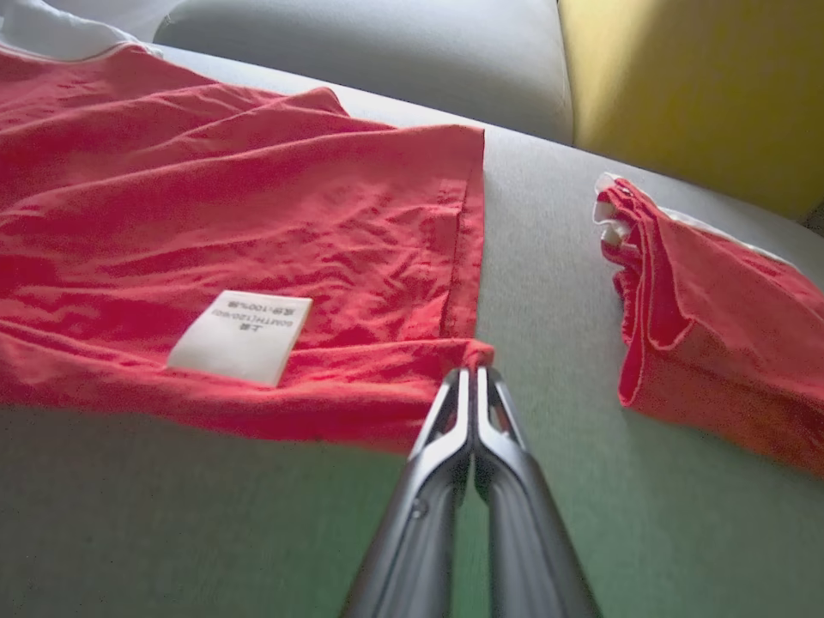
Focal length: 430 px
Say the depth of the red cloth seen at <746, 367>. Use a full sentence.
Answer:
From the viewpoint of this photo, the red cloth seen at <746, 367> is 18.7 centimetres away.
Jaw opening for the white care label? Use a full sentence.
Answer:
The real-world width of the white care label is close to 4.3 centimetres.
